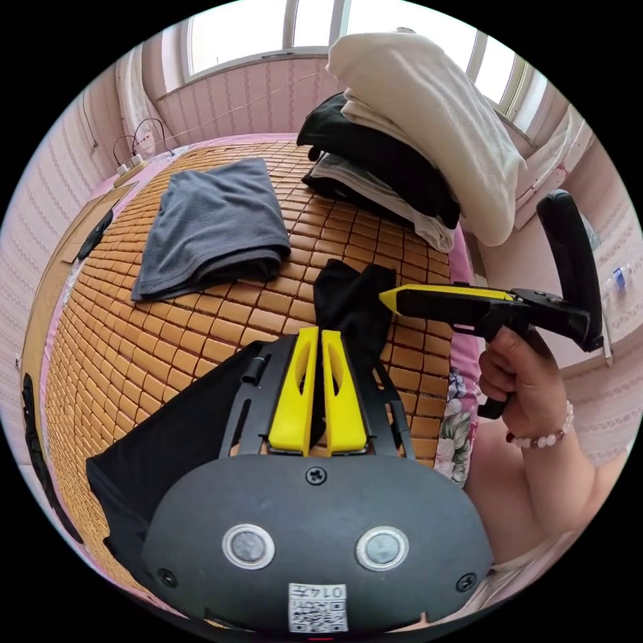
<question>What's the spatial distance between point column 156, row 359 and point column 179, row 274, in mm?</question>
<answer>140 millimeters</answer>
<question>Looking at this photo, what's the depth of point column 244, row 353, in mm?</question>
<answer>228 millimeters</answer>
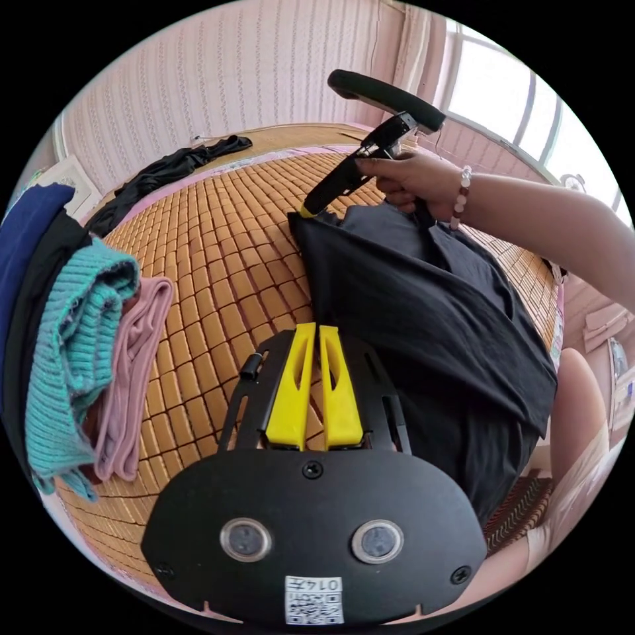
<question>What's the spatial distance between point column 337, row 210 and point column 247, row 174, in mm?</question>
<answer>347 millimeters</answer>
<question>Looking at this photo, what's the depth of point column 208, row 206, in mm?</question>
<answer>345 millimeters</answer>
